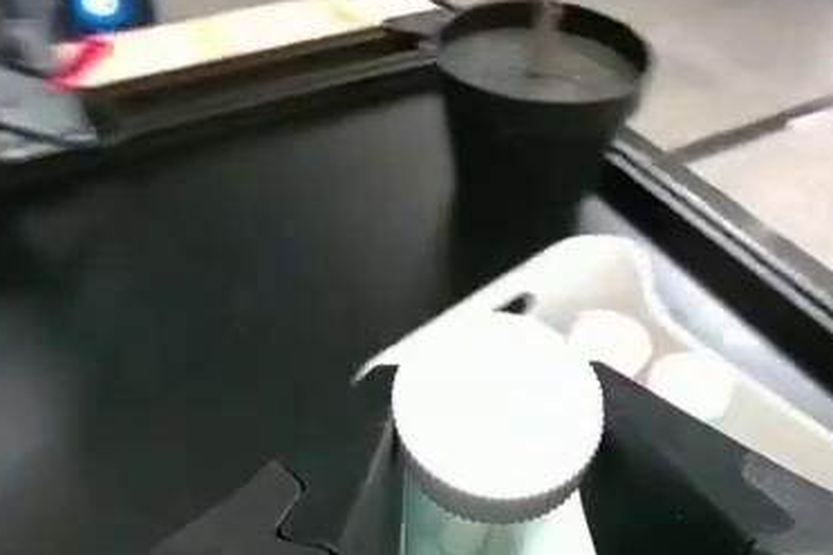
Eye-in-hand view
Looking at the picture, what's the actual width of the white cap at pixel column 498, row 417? I'd say 2.6 centimeters.
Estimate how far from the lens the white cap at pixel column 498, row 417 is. Somewhere near 8.5 centimeters.
